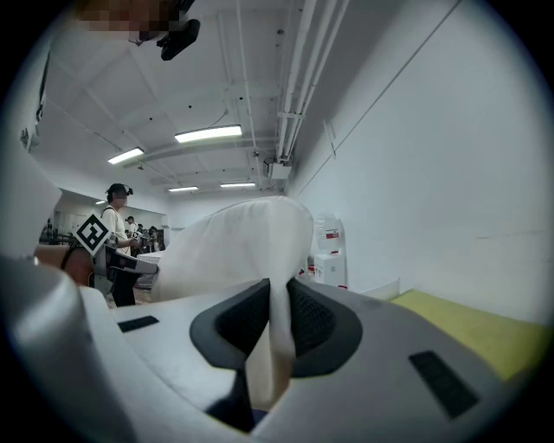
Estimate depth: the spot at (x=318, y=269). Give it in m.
1.56 m
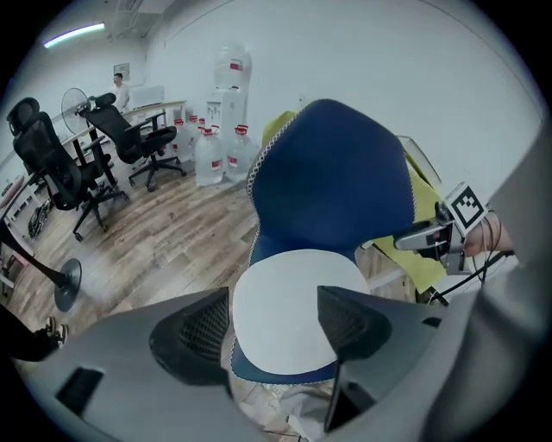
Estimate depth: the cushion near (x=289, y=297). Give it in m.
0.30 m
